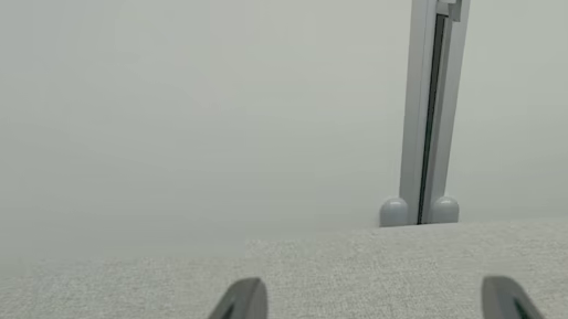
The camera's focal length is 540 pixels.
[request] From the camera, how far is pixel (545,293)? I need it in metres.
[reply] 0.287 metres.
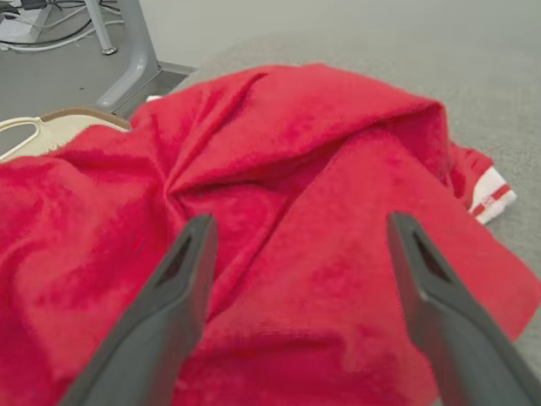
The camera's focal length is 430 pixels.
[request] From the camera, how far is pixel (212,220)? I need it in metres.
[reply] 0.103 metres.
